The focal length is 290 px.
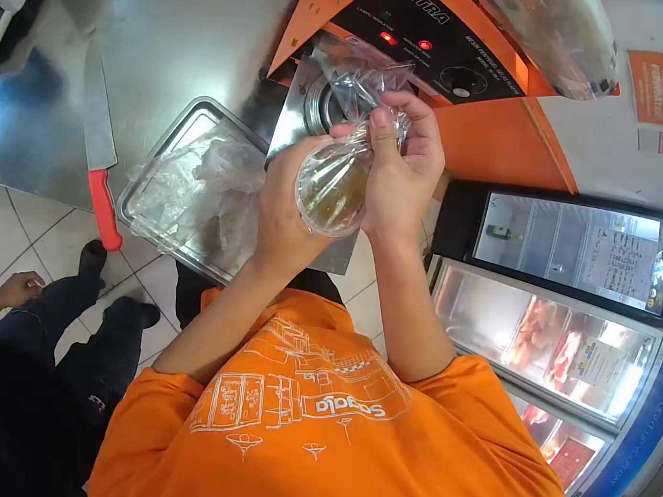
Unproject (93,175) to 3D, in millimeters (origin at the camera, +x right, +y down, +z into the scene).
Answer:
(-357, -108, 324)

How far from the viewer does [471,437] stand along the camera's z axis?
0.669 ft

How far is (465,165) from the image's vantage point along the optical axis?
1.560m

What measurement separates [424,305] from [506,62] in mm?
269

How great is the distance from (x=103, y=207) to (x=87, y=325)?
3.008 ft

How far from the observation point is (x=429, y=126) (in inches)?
9.30

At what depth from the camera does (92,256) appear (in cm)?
88.9

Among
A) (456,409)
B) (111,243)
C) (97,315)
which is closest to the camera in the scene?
(456,409)

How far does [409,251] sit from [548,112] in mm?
893

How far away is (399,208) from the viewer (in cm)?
24.7

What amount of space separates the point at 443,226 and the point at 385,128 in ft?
5.239

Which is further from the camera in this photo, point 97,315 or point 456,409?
point 97,315

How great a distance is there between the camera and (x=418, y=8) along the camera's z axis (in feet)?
0.582

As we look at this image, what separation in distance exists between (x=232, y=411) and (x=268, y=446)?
0.049 meters

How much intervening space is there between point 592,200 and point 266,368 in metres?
1.736

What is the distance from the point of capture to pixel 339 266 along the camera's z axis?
0.594 metres

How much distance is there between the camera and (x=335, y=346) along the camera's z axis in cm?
39.9

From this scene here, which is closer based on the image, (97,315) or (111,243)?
(111,243)

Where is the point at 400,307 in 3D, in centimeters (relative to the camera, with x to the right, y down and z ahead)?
(7.2, 6.2, 29.8)

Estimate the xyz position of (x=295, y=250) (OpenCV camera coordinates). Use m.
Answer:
(-0.035, 0.002, 0.286)

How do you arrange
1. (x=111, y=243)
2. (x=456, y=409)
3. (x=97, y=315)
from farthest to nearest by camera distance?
(x=97, y=315) > (x=111, y=243) > (x=456, y=409)

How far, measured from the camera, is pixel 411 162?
0.808ft
